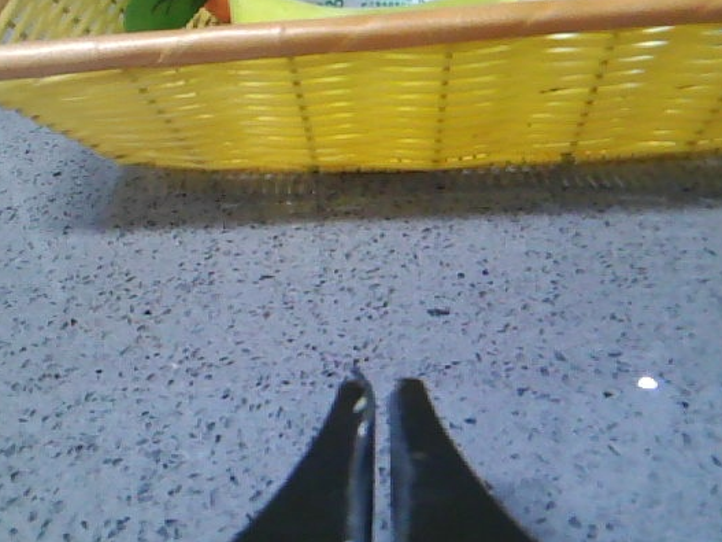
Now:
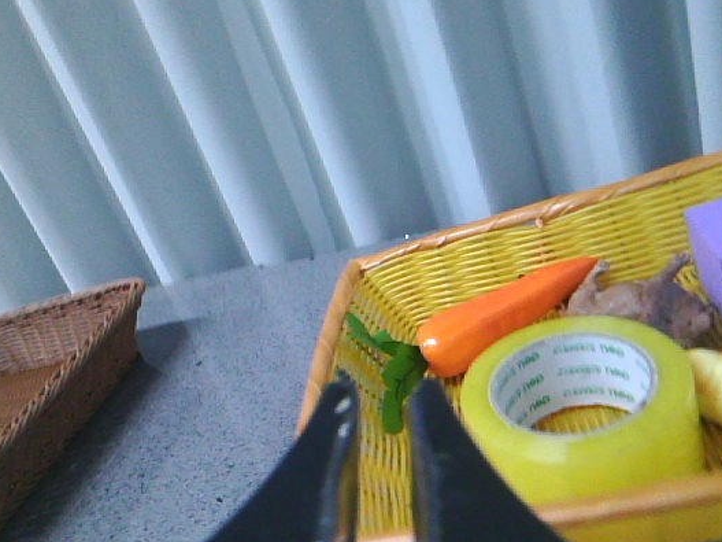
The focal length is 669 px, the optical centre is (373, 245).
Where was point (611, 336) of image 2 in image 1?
out of view
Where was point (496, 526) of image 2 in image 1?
on the gripper
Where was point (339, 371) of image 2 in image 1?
out of view
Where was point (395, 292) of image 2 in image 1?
out of view
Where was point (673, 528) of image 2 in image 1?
[453, 111]
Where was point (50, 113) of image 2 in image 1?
out of view
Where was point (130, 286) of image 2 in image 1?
out of view
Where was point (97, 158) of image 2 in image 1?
out of view
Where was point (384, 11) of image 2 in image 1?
out of view
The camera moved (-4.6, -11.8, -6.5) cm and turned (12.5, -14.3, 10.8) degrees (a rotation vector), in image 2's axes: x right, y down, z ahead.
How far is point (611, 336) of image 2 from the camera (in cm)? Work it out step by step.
Same point in image 1: out of view, so can't triangulate
Depth by eye: about 35.5 cm
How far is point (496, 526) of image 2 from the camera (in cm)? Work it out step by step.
Same point in image 1: it moves with the camera, so can't triangulate
Depth by eye: about 7.0 cm
